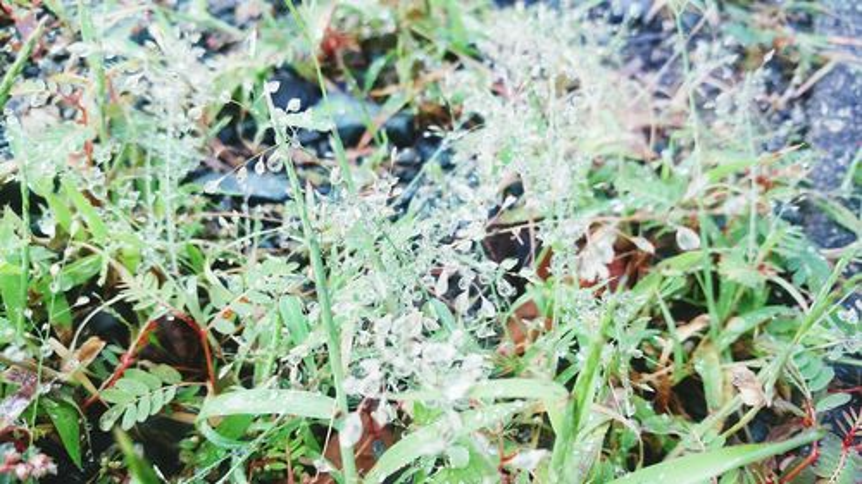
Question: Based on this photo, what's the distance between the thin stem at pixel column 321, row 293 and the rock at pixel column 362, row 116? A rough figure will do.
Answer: Best guess: 26 cm.

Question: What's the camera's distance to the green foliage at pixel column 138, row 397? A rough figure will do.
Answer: That's 49 cm.

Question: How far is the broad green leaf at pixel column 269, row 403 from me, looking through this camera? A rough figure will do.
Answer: It's roughly 47 cm from the lens.

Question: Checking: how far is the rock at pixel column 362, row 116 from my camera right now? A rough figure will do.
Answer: I'd say 69 cm.

